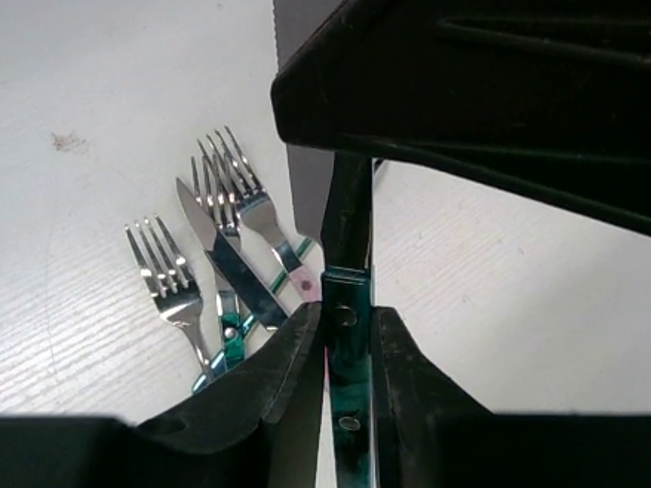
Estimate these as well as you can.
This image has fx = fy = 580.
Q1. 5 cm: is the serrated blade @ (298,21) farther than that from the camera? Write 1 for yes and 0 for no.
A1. 1

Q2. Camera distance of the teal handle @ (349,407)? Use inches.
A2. approximately 5.6 in

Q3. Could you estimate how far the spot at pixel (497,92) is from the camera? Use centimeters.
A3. approximately 8.4 cm

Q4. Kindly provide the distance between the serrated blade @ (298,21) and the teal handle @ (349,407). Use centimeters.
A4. approximately 9.0 cm

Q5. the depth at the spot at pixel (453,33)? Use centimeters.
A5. approximately 8.2 cm

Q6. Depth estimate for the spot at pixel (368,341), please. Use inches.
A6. approximately 5.4 in

